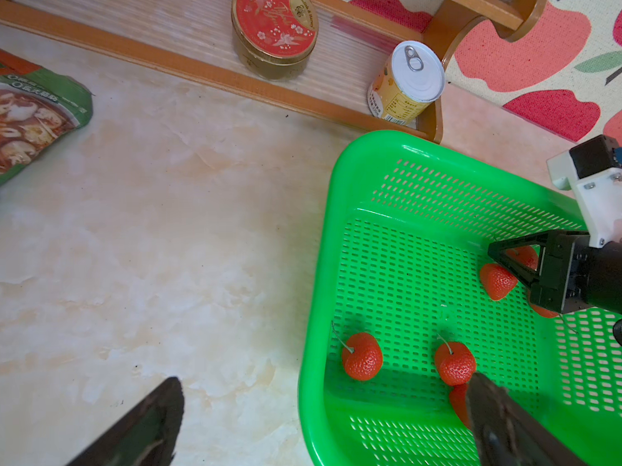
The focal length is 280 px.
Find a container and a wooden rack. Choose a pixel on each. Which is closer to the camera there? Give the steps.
Container: pixel (274, 18), depth ~ 31.3 cm
Wooden rack: pixel (32, 3), depth ~ 28.2 cm
Depths: 28.2 < 31.3
Closer to the camera: wooden rack
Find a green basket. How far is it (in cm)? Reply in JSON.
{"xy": [419, 208], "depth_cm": 32.3}
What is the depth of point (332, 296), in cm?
19.7
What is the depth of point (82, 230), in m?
0.244
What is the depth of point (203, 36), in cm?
33.3
